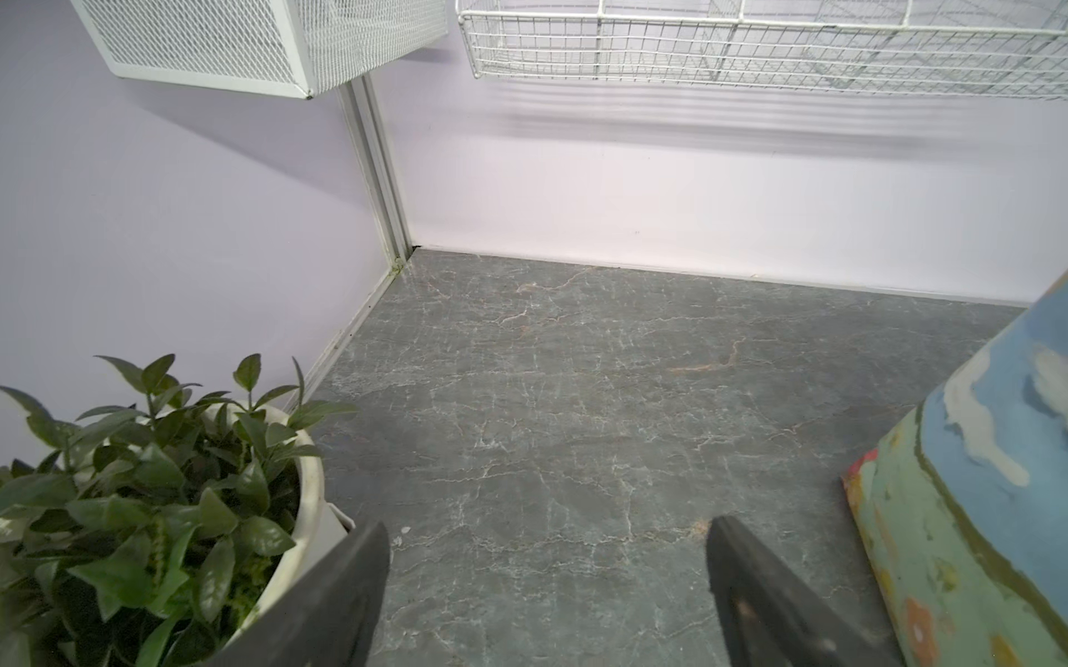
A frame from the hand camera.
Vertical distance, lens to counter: 341 millimetres
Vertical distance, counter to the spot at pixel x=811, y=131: 187 millimetres
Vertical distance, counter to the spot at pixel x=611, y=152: 151 millimetres
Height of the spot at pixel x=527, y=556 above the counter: 0 millimetres
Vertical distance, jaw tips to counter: 240 millimetres
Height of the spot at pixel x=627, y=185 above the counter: 109 millimetres
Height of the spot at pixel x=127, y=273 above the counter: 171 millimetres
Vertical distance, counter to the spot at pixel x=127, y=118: 257 millimetres
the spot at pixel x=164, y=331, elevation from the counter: 119 millimetres
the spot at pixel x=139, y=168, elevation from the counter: 227 millimetres
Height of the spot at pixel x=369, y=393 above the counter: 0 millimetres
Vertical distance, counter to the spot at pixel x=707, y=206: 87 millimetres
